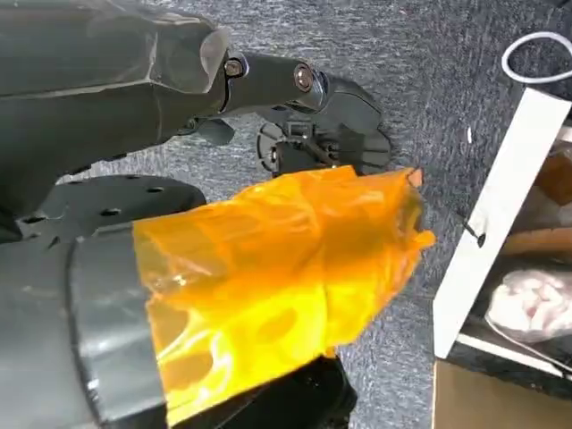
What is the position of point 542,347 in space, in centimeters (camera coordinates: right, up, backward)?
(39.7, -20.5, -58.7)

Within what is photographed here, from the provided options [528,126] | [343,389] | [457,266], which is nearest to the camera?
[343,389]

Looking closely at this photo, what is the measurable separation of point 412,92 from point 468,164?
15.0 centimetres

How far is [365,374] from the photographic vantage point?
857mm

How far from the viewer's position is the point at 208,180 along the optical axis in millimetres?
781

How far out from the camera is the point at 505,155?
22.49 inches

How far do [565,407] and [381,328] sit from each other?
352mm

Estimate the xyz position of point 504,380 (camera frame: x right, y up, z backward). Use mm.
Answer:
(430, -327, -747)

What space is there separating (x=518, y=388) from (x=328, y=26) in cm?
75.5

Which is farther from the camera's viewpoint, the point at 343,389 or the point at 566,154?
the point at 566,154

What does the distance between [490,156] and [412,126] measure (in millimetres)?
131

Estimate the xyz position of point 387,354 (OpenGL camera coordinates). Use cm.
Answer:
(21.7, -30.1, -81.9)

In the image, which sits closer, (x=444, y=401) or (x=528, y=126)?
(x=528, y=126)

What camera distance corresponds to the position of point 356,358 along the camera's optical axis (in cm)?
85.0

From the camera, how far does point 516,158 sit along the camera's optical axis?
1.720 feet

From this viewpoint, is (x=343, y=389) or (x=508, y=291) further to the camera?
(x=508, y=291)

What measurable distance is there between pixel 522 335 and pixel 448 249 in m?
0.181

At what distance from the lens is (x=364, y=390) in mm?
873

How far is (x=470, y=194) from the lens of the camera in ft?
2.110

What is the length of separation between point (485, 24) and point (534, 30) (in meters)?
0.064

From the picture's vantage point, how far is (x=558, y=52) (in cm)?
53.0

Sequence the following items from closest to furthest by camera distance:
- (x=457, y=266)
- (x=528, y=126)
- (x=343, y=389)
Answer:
(x=343, y=389)
(x=528, y=126)
(x=457, y=266)

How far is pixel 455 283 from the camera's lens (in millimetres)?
640
